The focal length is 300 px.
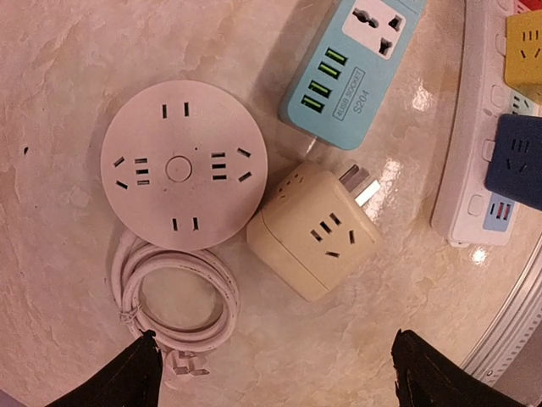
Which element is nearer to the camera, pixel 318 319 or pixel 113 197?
pixel 113 197

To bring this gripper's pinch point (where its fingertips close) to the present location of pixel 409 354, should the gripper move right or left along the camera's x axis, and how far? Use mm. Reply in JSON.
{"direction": "right", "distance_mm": 42}

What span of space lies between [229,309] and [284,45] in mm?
186

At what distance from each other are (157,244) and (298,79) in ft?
0.42

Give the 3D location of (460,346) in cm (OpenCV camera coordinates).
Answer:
(21.7, 16.4, 27.0)

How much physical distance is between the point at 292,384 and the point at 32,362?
0.29m

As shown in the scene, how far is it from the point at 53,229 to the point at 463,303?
38.1 cm

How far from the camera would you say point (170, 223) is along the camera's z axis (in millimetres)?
172

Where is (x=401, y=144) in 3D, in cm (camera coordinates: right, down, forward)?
(9.4, -4.3, 20.1)

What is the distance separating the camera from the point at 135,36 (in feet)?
0.54

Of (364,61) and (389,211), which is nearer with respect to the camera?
(364,61)

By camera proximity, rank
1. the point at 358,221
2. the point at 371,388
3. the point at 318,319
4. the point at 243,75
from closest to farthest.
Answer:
the point at 358,221 < the point at 243,75 < the point at 318,319 < the point at 371,388

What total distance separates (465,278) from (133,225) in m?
0.29

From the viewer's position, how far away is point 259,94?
0.18 meters

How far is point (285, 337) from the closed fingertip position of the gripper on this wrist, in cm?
15.6

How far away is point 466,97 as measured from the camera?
18.1cm

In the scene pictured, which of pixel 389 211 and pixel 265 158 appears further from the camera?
pixel 389 211

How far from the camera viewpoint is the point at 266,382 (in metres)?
0.25

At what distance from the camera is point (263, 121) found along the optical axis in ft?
0.62

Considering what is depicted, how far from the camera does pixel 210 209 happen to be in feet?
0.56

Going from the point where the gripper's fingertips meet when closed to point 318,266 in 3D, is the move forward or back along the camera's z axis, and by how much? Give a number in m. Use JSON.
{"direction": "forward", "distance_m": 0.061}

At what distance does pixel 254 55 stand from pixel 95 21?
0.12 meters

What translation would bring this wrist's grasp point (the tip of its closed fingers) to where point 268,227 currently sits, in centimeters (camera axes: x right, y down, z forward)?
(-0.3, -3.9, 5.6)

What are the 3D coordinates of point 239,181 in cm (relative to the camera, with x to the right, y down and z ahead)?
(-1.8, -1.2, 16.9)

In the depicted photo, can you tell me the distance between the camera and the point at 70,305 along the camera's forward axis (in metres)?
0.21

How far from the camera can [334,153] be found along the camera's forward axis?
0.649ft

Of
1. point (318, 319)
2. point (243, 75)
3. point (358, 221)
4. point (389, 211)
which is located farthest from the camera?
point (318, 319)
